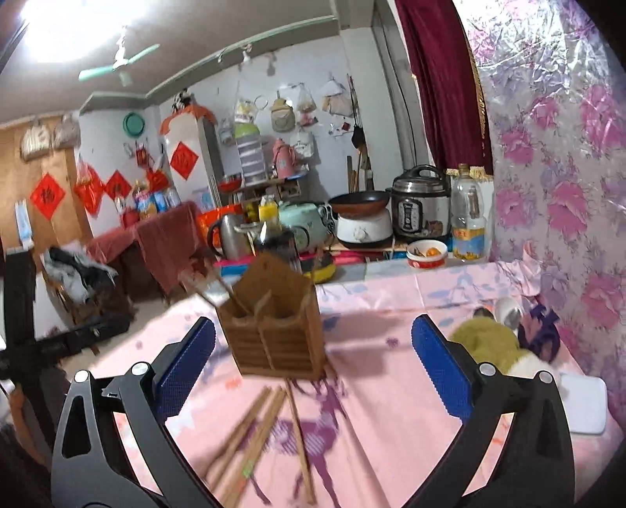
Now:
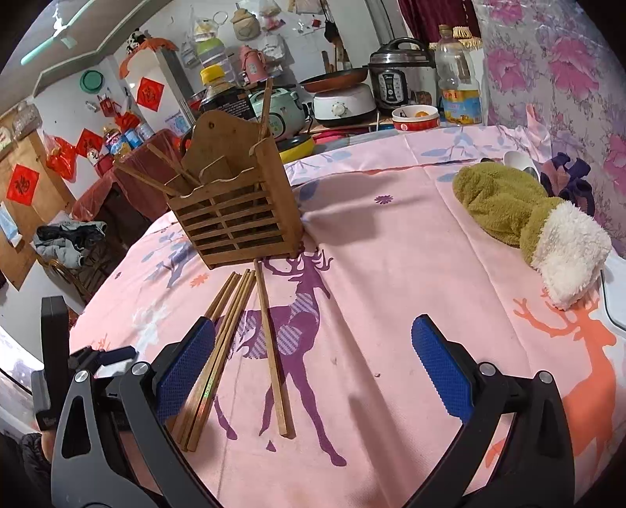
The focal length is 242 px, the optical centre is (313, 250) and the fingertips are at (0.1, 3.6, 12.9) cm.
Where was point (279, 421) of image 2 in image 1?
[307, 495]
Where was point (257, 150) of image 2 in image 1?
[306, 306]
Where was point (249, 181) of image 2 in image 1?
[295, 326]
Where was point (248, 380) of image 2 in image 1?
[282, 468]
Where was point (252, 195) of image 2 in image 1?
[295, 337]
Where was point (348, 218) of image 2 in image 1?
[362, 356]
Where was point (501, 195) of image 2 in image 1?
[481, 350]
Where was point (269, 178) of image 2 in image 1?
[311, 328]
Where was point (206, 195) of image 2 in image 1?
[256, 326]
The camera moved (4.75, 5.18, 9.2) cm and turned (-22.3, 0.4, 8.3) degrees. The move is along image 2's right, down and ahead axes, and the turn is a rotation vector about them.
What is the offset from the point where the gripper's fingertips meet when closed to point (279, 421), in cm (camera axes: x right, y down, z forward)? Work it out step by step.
In image 1: (307, 495)
Lens distortion: too large to triangulate
Depth ≈ 14.1 cm
Right of the camera ≈ -2.4 cm
Down from the camera ≈ 12.4 cm
From the fingertips = (right, down, depth) − fingertips = (-2.4, 12.4, 14.1) − (0.1, 3.6, 12.9) = (-2.5, 8.8, 1.2) cm
Would closing now pinch that exact spot? no
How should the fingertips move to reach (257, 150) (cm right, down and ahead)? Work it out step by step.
In image 1: (306, 306)
Lens distortion: too large to triangulate
Depth ≈ 22.2 cm
Right of the camera ≈ -5.6 cm
Down from the camera ≈ -10.0 cm
From the fingertips = (right, down, depth) − fingertips = (-5.6, -10.0, 22.2) − (0.1, 3.6, 12.9) = (-5.7, -13.6, 9.3) cm
Would closing now pinch that exact spot? no
